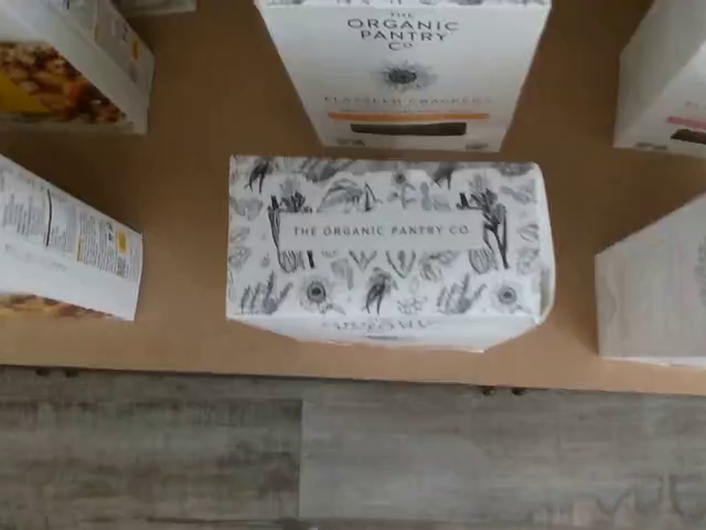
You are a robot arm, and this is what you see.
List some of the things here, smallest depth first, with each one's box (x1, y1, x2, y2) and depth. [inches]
white food box: [226, 157, 555, 351], 9.6 in
white food box: [596, 195, 706, 367], 12.8 in
white food box: [257, 0, 550, 151], 12.9 in
white food box: [0, 156, 143, 320], 13.4 in
white food box: [0, 0, 154, 134], 14.0 in
white food box: [616, 0, 706, 157], 14.2 in

